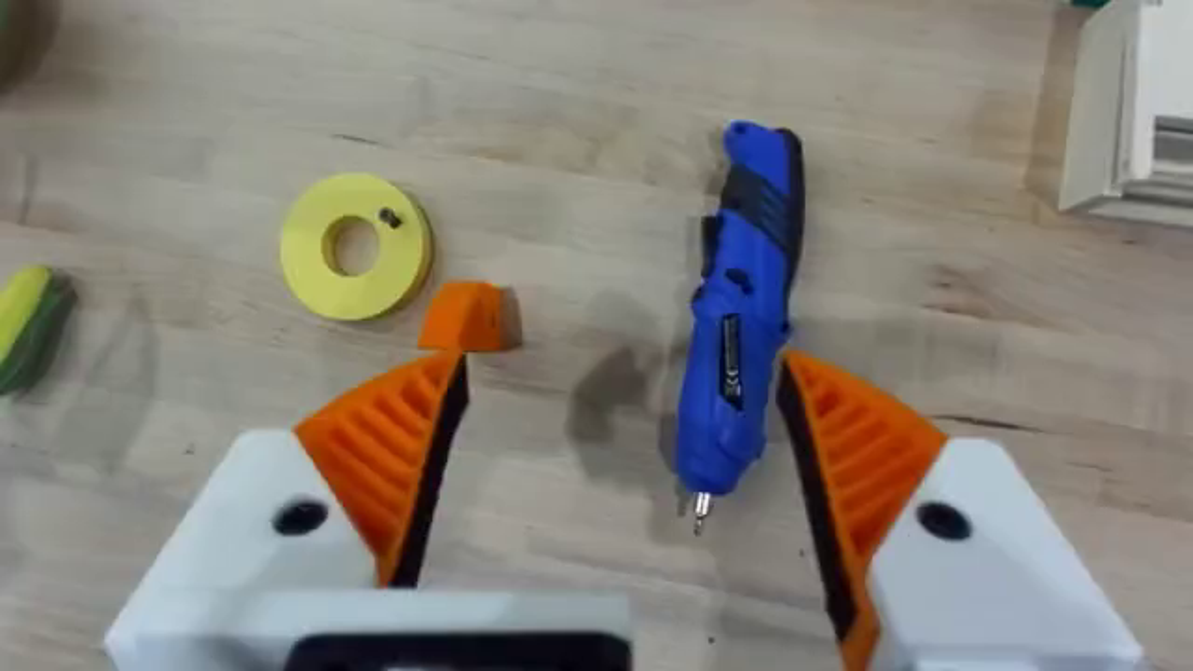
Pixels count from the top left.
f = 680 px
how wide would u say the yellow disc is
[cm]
9.1

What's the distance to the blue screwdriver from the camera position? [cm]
36.5

